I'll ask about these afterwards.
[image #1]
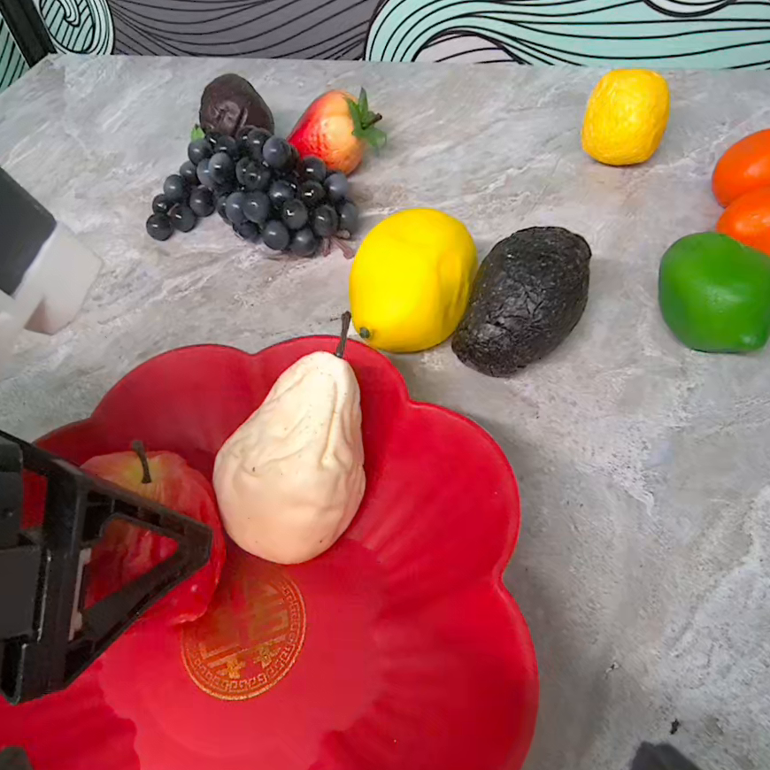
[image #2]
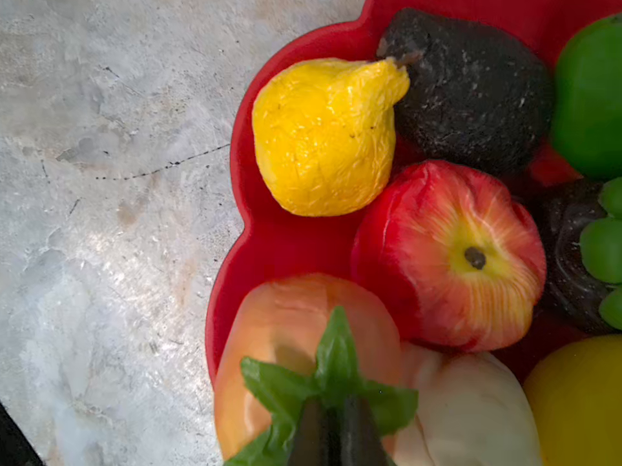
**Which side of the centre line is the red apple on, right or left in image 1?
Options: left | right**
left

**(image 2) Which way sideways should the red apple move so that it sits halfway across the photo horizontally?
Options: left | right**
left

